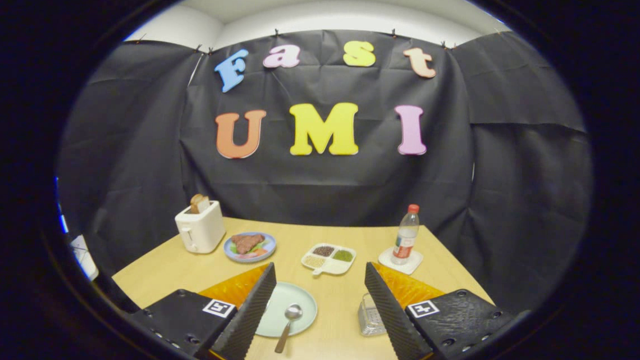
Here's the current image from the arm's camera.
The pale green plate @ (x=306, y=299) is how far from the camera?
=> It's 13.2 in away.
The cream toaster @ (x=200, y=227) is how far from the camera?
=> It's 19.5 in away.
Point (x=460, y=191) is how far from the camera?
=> It's 32.9 in away.
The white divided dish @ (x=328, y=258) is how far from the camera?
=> It's 21.1 in away.
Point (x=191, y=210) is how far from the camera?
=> It's 22.4 in away.
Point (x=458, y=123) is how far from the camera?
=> It's 31.3 in away.
